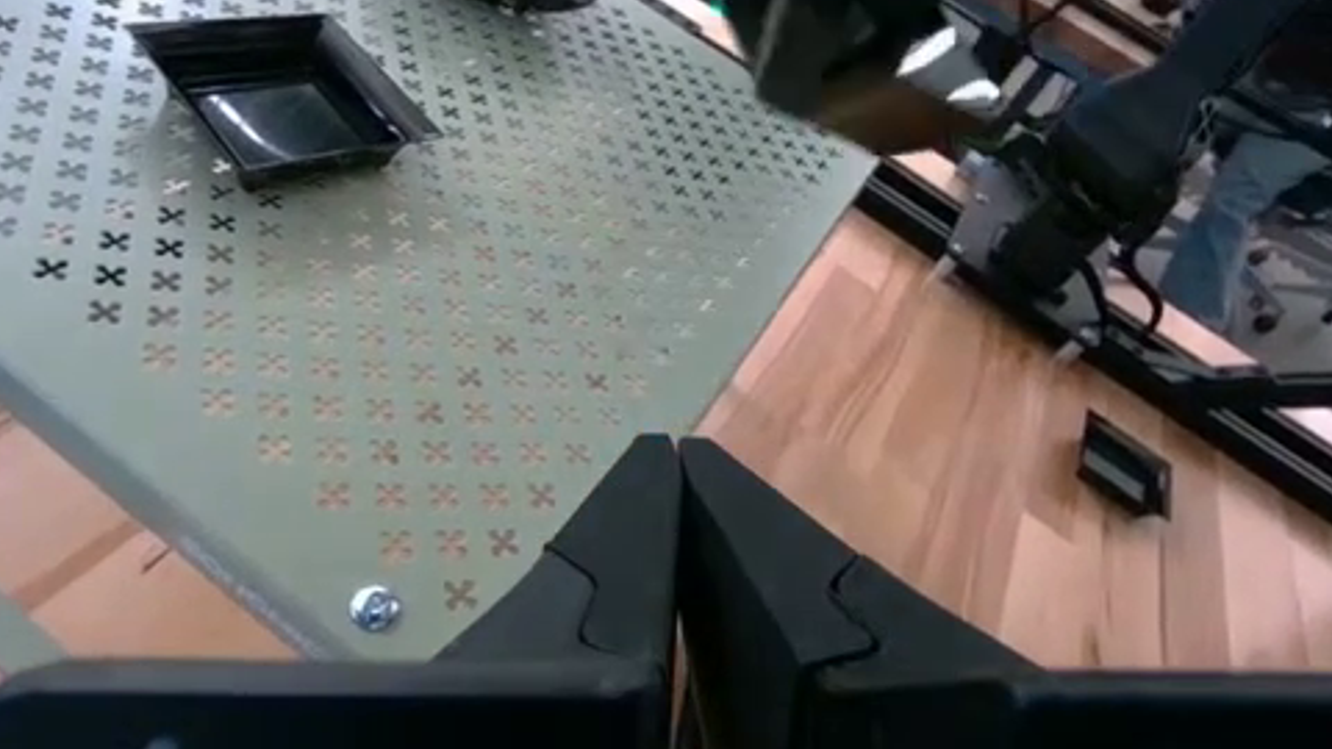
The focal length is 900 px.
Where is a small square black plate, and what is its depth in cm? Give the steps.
Position in the image: (1128, 470)
Edges: (1082, 442), (1170, 500)
Apparent size = sqrt((1170 - 1082)**2 + (500 - 442)**2) = 105 px
Actual size ~ 6.1 cm
Distance from the camera = focal length * actual size / apparent size = 900 * 6.1 / 105 = 52.3 cm
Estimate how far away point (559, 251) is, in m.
0.258
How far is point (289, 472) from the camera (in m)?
0.177
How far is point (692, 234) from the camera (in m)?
0.290
